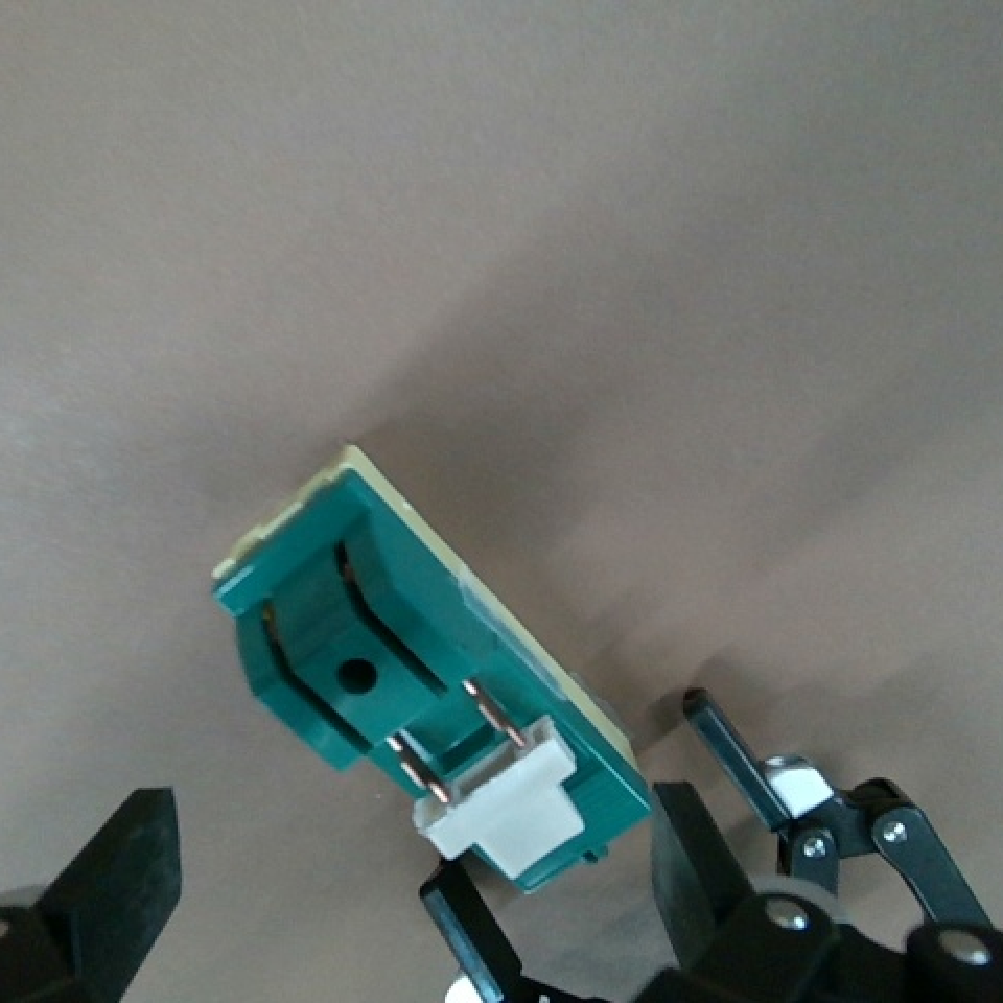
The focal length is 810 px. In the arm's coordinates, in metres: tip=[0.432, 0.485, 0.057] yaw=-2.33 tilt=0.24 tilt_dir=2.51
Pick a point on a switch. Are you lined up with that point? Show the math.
Switch: at (391, 659)
Spot straight below the gripper: (417, 731)
Offset right in the picture: about -0.004 m
Offset up in the picture: about 0.026 m
Picture right, in the arm's axes = (cos(yaw), sin(yaw)) = (cos(-2.33), sin(-2.33)) = (-0.688, -0.725)
Picture up, in the arm's axes = (-sin(yaw), cos(yaw)) = (0.725, -0.688)
Move = offset right * picture right + offset up * picture up = -0.004 * (-0.688, -0.725) + 0.026 * (0.725, -0.688) = (0.022, -0.015) m
New position = tip + move = (0.432, 0.485) + (0.022, -0.015) = (0.454, 0.470) m
Length of the move = sqrt(0.022^2 + (-0.015)^2) = 0.027 m
Lined up (within 0.02 m)? 0.027 >= 0.02, so no
